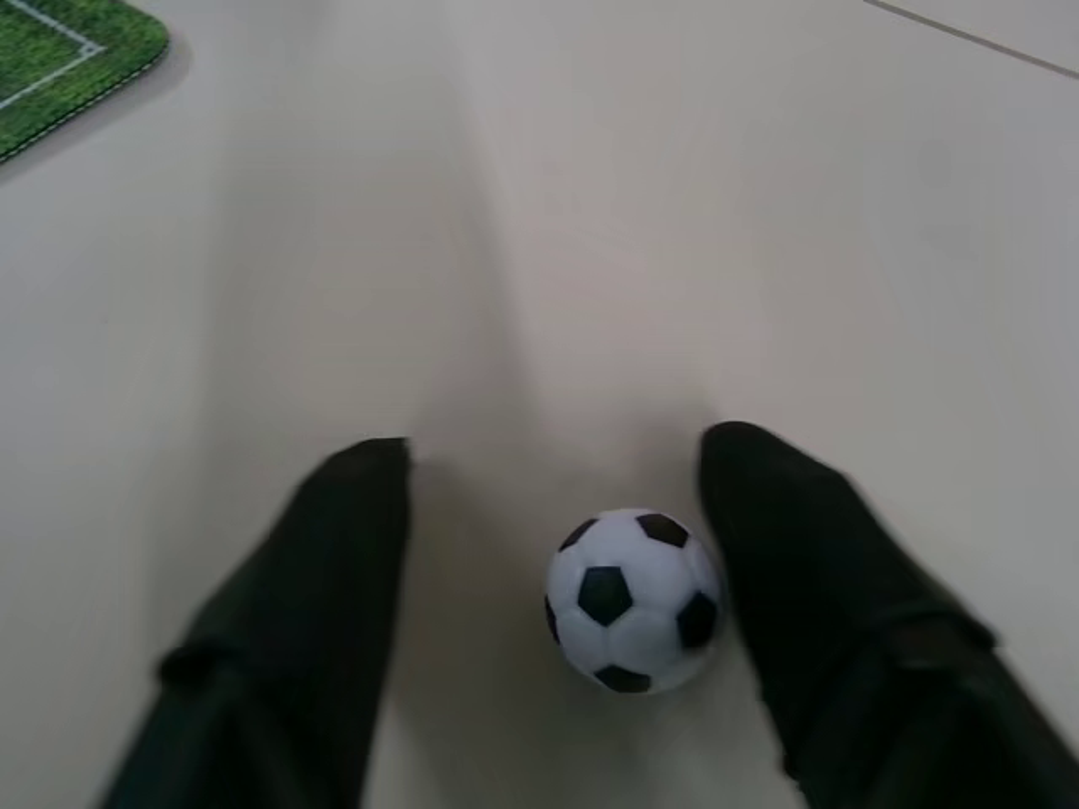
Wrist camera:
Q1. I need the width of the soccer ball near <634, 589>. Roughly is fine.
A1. approximately 2 centimetres

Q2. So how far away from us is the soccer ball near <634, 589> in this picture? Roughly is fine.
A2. approximately 8 centimetres

